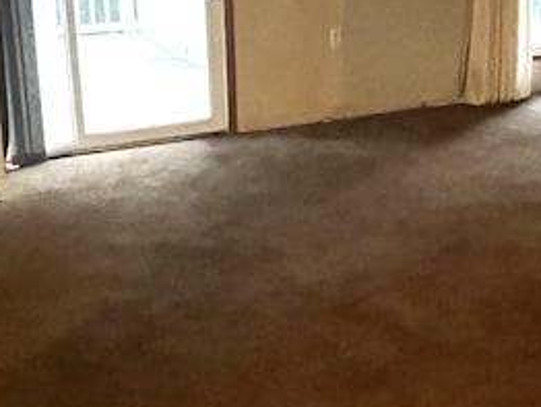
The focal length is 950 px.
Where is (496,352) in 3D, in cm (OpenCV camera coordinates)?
(77, 50, 322)

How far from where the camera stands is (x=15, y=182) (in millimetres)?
4966

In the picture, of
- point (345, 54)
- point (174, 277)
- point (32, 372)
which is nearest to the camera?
point (32, 372)

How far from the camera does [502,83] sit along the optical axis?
6.25 m

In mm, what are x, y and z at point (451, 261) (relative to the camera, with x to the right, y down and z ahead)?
(745, 236, 3906)

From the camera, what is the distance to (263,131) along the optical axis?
18.9ft

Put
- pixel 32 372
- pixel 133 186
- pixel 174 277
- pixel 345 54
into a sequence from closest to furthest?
pixel 32 372 → pixel 174 277 → pixel 133 186 → pixel 345 54

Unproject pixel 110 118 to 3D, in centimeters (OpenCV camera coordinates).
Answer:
(-97, -52, 578)

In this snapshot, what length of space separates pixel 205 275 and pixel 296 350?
0.71 meters

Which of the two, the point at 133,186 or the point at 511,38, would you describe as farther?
the point at 511,38

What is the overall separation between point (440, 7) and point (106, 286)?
3.26m

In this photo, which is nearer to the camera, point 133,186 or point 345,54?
point 133,186

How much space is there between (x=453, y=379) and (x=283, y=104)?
9.91ft

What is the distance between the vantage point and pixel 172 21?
22.3 ft

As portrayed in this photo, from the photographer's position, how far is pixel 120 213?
4528mm

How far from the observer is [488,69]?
6192mm

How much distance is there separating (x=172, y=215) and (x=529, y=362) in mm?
1933

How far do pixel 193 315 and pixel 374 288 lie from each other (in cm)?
71

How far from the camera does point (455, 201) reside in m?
4.54

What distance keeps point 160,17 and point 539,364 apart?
14.7 ft

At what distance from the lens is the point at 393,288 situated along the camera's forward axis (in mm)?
3696

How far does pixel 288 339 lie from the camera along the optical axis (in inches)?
132
